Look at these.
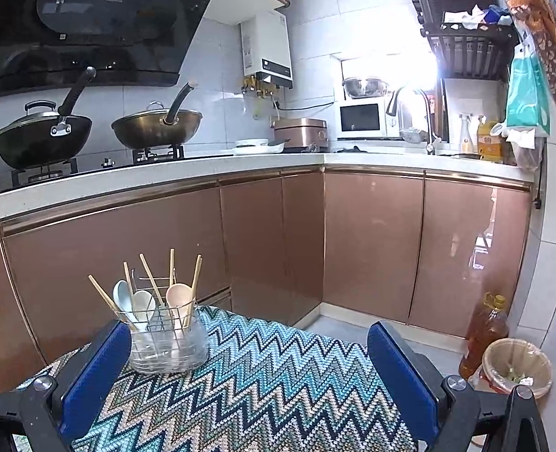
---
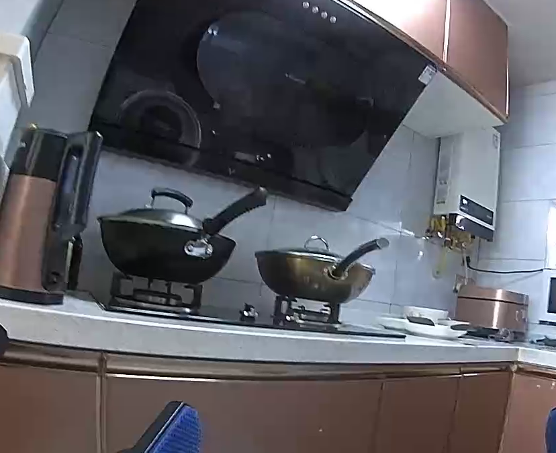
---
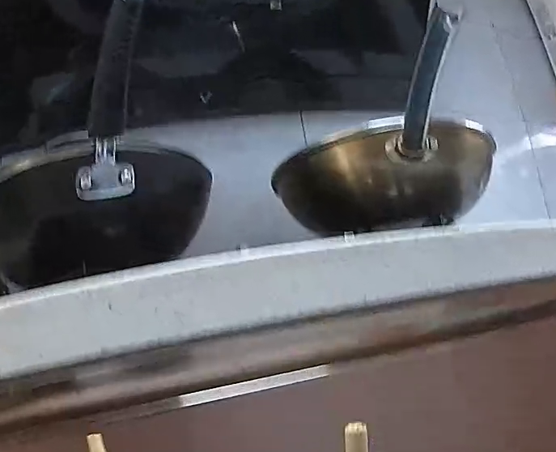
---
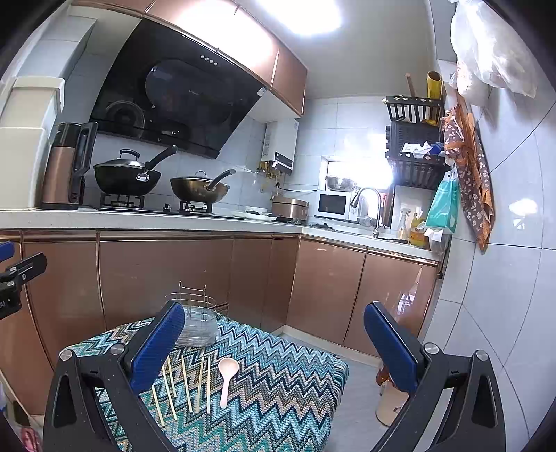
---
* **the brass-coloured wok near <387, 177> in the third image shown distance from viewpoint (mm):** 599
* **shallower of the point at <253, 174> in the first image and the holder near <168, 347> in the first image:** holder near <168, 347> in the first image
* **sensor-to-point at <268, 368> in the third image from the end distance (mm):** 673
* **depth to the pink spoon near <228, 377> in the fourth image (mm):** 416
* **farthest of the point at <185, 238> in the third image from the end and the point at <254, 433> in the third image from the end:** point at <185, 238> in the third image from the end
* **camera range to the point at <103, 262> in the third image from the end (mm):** 1069
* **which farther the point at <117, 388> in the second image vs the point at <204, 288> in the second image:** point at <204, 288> in the second image
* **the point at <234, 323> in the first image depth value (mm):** 569
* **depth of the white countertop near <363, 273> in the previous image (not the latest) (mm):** 326
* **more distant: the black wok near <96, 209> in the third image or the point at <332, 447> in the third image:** black wok near <96, 209> in the third image
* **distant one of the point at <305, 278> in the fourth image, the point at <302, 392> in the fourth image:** point at <305, 278> in the fourth image
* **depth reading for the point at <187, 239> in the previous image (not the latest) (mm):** 606
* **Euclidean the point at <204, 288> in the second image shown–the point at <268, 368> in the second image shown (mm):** 595
